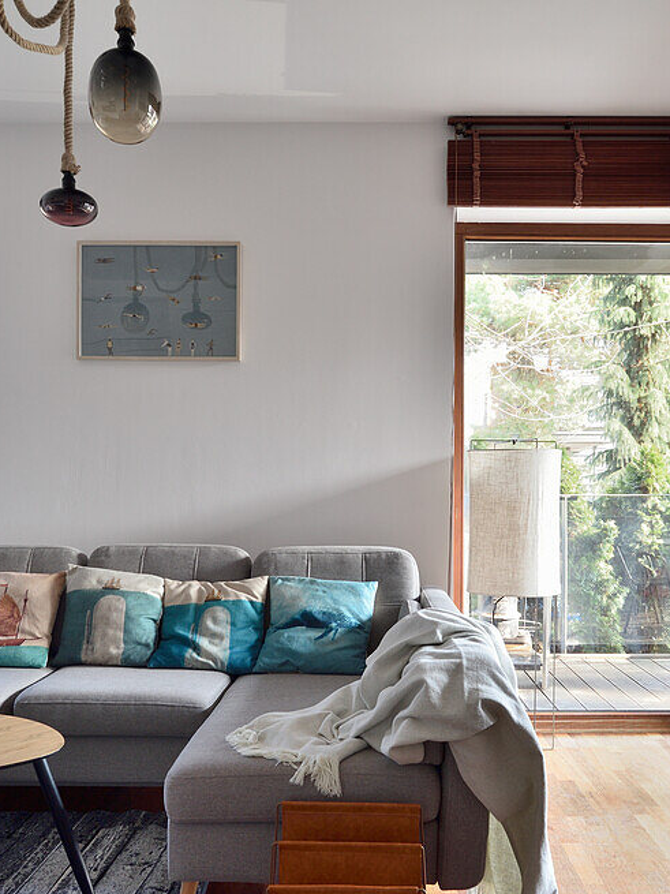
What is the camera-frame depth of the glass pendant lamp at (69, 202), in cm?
235.0
